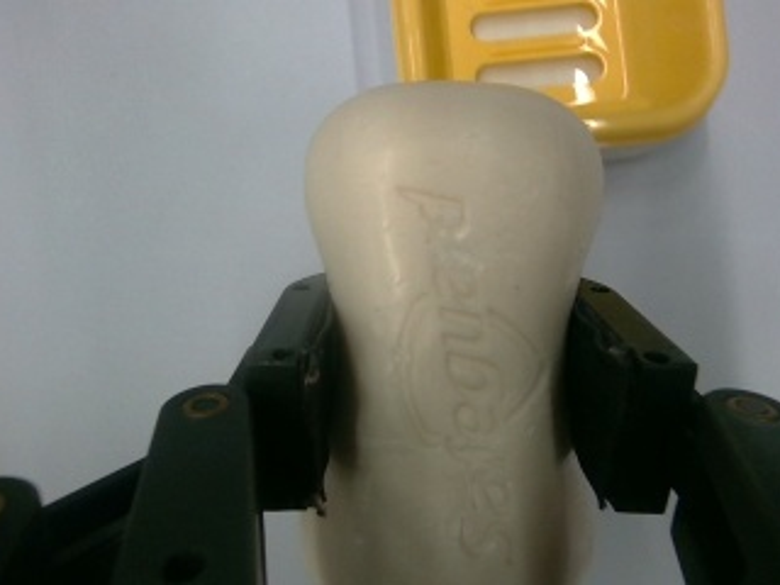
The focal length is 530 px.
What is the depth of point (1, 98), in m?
0.188
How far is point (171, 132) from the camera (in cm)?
18.7
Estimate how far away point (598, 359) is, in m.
0.074
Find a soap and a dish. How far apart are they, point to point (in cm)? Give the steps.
Soap: at (457, 340), depth ≈ 6.9 cm
Dish: at (559, 57), depth ≈ 17.6 cm
Difference across the image ≈ 9.7 cm
Depth difference = 17.6 − 6.9 = 10.7 cm
Total distance = √(difference across the image² + depth difference²) = √(9.7² + 10.7²) = 14.4 cm
